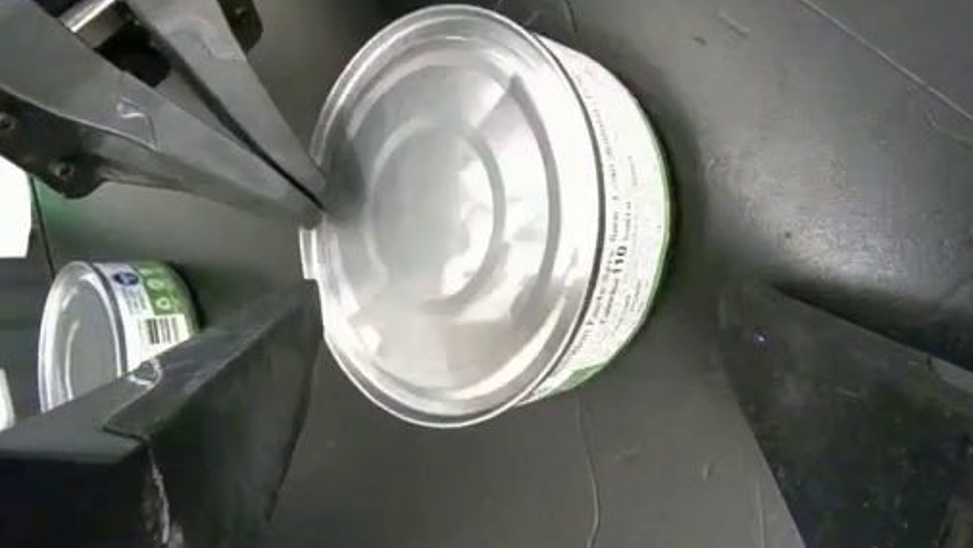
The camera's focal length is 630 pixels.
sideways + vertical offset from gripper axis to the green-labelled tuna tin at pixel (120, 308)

14.5 cm to the left, 6.3 cm down

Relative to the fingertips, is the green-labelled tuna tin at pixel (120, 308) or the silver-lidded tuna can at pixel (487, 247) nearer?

the silver-lidded tuna can

